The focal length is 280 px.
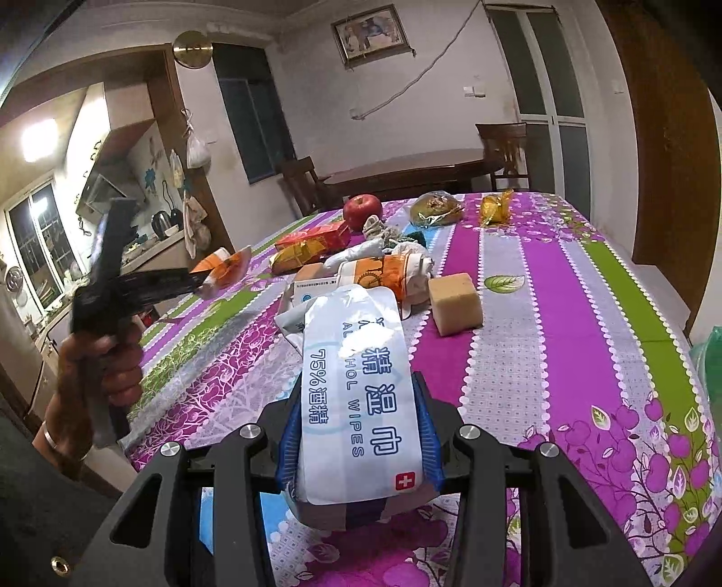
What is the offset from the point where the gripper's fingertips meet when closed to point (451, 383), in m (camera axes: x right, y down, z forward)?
(0.061, 0.015, 0.050)

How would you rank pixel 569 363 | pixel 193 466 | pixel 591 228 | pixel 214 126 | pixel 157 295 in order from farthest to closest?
pixel 214 126 → pixel 591 228 → pixel 157 295 → pixel 569 363 → pixel 193 466

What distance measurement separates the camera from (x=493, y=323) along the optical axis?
21.7cm

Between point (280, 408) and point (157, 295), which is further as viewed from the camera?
point (157, 295)

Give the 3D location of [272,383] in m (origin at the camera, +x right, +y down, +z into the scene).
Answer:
(-0.076, 0.064, 0.225)

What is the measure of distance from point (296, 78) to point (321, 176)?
1101mm

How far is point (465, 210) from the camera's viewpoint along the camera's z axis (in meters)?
0.51

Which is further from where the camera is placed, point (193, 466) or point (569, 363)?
point (569, 363)

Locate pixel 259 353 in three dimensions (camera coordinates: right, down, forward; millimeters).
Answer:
(-104, 46, 268)

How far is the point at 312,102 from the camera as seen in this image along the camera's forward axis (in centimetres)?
203.7

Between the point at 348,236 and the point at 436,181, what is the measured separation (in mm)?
904

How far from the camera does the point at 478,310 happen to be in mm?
213

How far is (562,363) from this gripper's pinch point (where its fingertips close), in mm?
148

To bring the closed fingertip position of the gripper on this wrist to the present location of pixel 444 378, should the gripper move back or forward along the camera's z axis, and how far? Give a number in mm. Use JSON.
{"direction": "forward", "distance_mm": 56}

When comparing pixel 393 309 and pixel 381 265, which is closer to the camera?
pixel 393 309

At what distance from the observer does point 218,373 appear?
255 mm

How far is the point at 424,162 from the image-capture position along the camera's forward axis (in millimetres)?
1345

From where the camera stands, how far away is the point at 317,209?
86.39 inches

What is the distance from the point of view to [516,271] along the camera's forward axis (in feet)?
0.90

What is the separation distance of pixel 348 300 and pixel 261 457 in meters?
0.08

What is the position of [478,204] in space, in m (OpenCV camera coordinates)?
(0.255, -0.226, 0.535)

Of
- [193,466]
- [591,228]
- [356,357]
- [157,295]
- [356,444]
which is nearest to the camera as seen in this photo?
[193,466]

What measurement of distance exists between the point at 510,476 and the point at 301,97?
2.91 m

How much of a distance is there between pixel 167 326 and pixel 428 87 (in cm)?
238.8

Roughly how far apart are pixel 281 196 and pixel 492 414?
221.8 centimetres

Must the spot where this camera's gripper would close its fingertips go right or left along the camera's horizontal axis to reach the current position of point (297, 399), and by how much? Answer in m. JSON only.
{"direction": "left", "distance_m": 0.025}

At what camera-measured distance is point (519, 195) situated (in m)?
0.54
